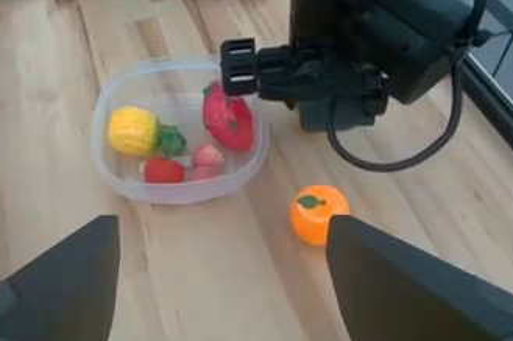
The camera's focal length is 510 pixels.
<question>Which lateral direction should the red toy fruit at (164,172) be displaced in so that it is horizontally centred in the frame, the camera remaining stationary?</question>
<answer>Right.</answer>
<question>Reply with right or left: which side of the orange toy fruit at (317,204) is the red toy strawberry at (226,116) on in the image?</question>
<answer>Left.</answer>
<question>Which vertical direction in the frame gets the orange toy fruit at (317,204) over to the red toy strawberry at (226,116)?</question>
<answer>Up.</answer>
